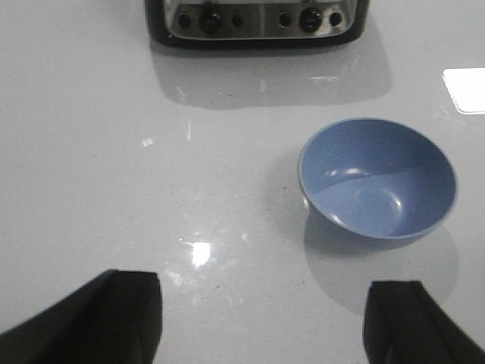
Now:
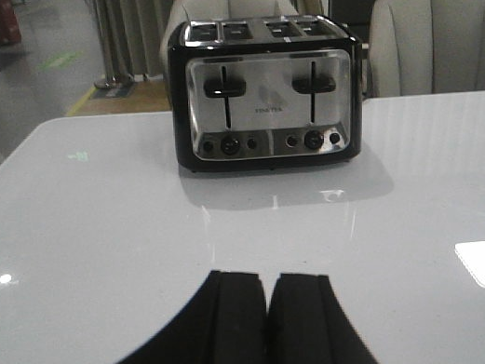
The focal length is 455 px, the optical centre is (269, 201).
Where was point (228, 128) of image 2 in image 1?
[209, 0]
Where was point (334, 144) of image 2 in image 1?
[334, 27]
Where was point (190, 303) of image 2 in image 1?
on the gripper
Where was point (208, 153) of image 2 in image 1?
[185, 29]
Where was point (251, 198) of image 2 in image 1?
[234, 93]
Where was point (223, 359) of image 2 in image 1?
on the gripper
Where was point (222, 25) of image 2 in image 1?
out of view
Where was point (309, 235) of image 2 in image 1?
[294, 153]
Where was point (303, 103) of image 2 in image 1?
out of view
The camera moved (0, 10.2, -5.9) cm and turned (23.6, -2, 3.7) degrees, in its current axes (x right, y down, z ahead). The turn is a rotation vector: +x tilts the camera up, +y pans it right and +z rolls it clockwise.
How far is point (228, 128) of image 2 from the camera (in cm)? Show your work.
Match in image 1: (209, 0)
Lens distortion: small
Without the rotation = (209, 0) rotated by (-23.6, 2, -3.7) degrees = (224, 203)
Parallax in y = 203 − 128 = 75 px
Pixels from centre = 203 − 201 = 2 px
Depth = (focal length × move down − pixels from centre × move ahead) ÷ parallax = (455 × 10.2 − 2 × (-5.9)) ÷ 75 = (4641 − (-11.8)) ÷ 75 = 4652.8 ÷ 75 = 62.0 cm
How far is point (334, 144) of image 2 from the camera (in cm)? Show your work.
Match in image 1: (334, 27)
Lens distortion: small
Without the rotation = (334, 27) rotated by (-23.6, 2, -3.7) degrees = (341, 218)
Parallax in y = 218 − 144 = 74 px
Pixels from centre = 218 − 201 = 17 px
Depth = (focal length × move down − pixels from centre × move ahead) ÷ parallax = (455 × 10.2 − 17 × (-5.9)) ÷ 74 = (4641 − (-100.3)) ÷ 74 = 4741.3 ÷ 74 = 64.1 cm
